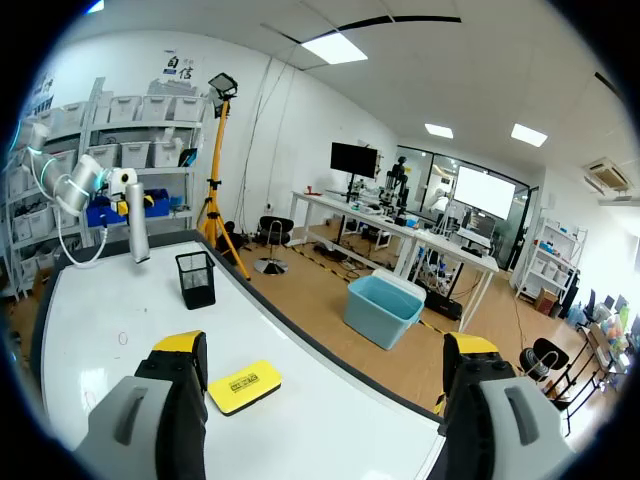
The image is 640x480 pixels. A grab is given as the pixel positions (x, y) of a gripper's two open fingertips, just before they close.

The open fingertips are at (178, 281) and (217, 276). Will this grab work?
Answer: Yes

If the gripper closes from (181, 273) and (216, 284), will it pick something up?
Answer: No

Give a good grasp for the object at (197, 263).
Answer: [[179, 283], [214, 270]]

